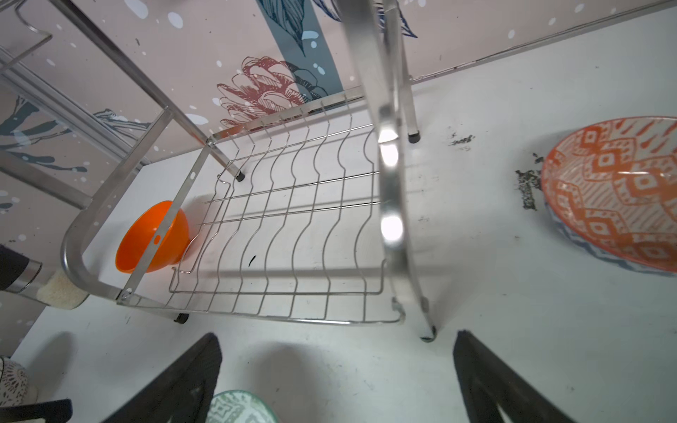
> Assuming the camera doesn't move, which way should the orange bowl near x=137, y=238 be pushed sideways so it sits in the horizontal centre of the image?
Right
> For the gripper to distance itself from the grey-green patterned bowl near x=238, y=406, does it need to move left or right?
Right
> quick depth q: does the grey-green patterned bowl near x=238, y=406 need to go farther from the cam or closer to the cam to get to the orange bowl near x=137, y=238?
Farther
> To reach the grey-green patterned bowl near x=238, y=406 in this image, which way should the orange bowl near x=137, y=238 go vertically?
Down
